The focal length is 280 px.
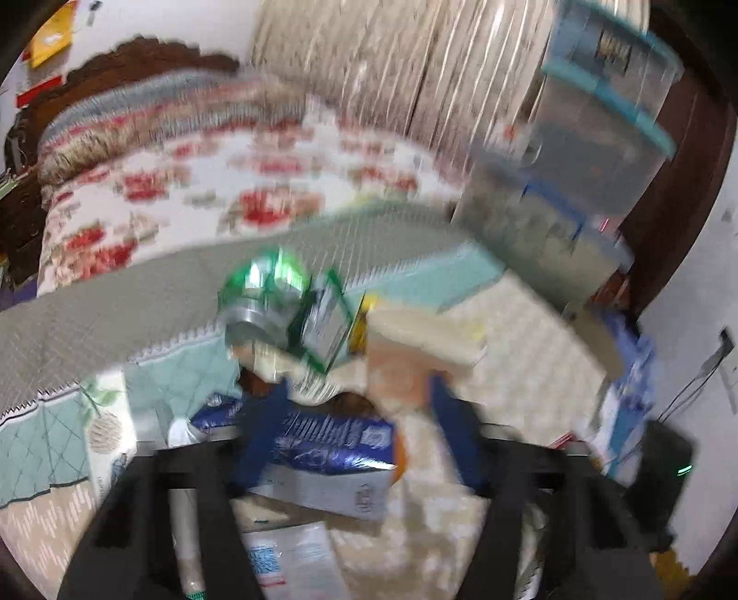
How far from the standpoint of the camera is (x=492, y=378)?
299mm

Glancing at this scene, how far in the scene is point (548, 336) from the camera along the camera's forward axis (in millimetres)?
395

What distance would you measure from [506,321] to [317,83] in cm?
169.4

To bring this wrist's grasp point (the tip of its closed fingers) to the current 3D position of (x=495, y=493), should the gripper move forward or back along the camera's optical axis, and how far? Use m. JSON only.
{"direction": "back", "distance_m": 0.077}

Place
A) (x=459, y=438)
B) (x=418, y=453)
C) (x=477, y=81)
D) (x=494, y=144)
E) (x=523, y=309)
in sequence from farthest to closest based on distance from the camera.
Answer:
(x=477, y=81), (x=494, y=144), (x=523, y=309), (x=418, y=453), (x=459, y=438)

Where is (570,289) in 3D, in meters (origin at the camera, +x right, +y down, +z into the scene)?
(0.485, -0.048, 0.527)

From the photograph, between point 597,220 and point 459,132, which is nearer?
point 597,220

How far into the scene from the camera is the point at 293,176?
723 millimetres

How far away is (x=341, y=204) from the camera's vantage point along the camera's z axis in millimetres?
642

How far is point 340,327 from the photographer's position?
10.66 inches

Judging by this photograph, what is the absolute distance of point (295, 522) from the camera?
0.500 ft

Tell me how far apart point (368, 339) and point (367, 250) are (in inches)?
9.48

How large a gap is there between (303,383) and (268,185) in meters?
0.592

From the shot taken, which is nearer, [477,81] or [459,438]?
[459,438]

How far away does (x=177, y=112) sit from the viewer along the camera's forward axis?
0.849m

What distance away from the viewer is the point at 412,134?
119.0 cm

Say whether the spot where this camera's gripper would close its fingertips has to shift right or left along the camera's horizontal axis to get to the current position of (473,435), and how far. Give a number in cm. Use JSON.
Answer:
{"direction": "right", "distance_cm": 3.5}

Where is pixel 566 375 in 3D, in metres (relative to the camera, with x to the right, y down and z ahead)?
(0.310, 0.099, 0.340)

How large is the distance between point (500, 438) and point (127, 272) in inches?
15.67

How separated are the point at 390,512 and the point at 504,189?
617mm

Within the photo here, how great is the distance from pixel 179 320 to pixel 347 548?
252mm

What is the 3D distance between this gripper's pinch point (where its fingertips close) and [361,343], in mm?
138

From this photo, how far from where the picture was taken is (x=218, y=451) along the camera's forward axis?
0.214ft

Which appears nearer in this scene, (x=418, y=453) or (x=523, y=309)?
(x=418, y=453)

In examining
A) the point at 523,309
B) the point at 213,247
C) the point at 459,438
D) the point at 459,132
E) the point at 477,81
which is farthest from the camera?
the point at 459,132

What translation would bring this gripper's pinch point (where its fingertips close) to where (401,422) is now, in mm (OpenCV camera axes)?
(35, 64, 104)

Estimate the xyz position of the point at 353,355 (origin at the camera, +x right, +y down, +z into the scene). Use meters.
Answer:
(-0.008, 0.044, 0.274)
